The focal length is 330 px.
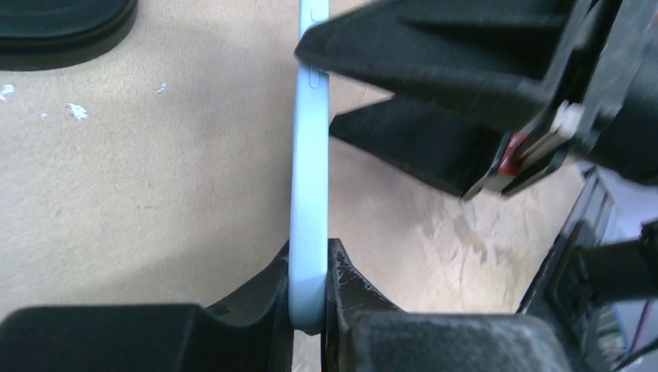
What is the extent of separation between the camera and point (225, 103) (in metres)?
0.178

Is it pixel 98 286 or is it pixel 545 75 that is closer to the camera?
pixel 545 75

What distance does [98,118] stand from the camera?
0.138 metres

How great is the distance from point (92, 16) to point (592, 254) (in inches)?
18.15

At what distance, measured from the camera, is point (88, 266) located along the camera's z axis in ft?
0.394

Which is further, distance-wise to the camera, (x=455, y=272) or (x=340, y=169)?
(x=455, y=272)

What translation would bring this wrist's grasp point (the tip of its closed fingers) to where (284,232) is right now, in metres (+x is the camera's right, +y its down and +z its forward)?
(-0.018, -0.002, 0.026)

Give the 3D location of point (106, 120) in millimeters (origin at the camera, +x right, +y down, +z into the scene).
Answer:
(-96, -29, 140)

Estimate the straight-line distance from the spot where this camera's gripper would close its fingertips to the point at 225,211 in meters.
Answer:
0.047

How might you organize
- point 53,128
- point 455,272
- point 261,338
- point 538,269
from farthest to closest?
point 538,269
point 455,272
point 53,128
point 261,338

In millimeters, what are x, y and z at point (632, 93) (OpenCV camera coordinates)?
(100, -32, 110)

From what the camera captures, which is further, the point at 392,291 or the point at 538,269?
the point at 538,269

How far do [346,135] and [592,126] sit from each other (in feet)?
0.358

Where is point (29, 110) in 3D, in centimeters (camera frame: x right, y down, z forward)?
(-11.5, -3.0, 12.5)

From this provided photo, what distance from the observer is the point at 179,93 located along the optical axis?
0.164 metres

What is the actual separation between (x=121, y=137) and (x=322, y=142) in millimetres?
92

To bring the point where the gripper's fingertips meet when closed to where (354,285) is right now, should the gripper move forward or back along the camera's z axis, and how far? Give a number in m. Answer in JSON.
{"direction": "back", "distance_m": 0.057}

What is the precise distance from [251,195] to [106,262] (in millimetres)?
67

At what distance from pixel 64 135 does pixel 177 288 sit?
0.075m

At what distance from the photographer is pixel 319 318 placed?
9.7 centimetres

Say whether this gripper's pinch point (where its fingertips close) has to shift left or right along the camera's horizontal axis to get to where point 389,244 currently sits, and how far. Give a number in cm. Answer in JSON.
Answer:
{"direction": "right", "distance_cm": 4.4}

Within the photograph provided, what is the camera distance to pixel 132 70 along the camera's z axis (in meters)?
0.153

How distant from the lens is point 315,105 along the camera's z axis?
0.116 m

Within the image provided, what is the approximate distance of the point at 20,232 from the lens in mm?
112

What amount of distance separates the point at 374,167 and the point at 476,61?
0.140m

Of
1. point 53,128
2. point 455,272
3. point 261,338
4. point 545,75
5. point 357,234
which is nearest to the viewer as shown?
point 261,338

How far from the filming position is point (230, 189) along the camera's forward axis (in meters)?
0.163
